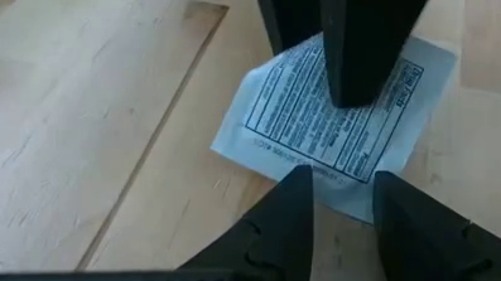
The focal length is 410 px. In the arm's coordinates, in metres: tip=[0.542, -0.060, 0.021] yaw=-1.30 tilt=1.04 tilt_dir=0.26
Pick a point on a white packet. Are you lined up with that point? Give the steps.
White packet: pixel (333, 112)
Going straight down, the gripper lands at: (344, 187)
Gap right in the image ≈ -0.003 m
Gap up in the image ≈ 0.013 m
Image right, in the arm's axes = (cos(yaw), sin(yaw)) = (cos(-1.30), sin(-1.30)) = (0.267, -0.964)
Image up, in the arm's axes = (-sin(yaw), cos(yaw)) = (0.964, 0.267)
Move = gap right × image right + gap up × image up = -0.003 × (0.267, -0.964) + 0.013 × (0.964, 0.267) = (0.012, 0.006) m
New position = tip + move = (0.542, -0.060) + (0.012, 0.006) = (0.554, -0.054) m
Distance to move = √(0.012² + 0.006²) = 0.013 m
Lined up (within 0.02 m)? 0.013 < 0.02, so yes
